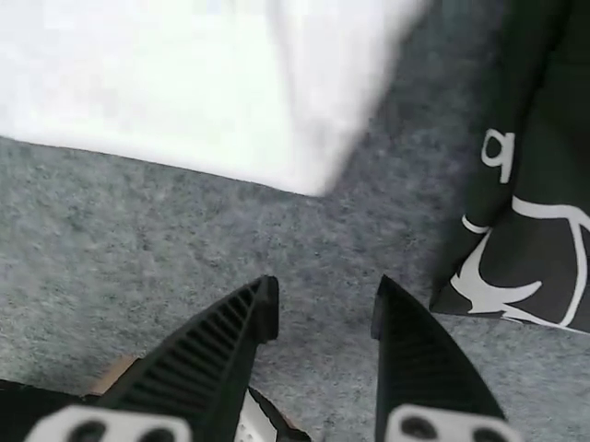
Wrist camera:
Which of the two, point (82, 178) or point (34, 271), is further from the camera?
point (34, 271)
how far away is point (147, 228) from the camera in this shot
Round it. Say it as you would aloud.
nineteen centimetres
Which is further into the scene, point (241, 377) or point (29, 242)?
point (29, 242)
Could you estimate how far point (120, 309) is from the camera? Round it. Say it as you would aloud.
twenty-two centimetres
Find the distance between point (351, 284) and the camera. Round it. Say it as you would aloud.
twenty centimetres
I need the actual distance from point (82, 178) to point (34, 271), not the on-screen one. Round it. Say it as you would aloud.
seven centimetres
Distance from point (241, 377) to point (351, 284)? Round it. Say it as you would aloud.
ten centimetres
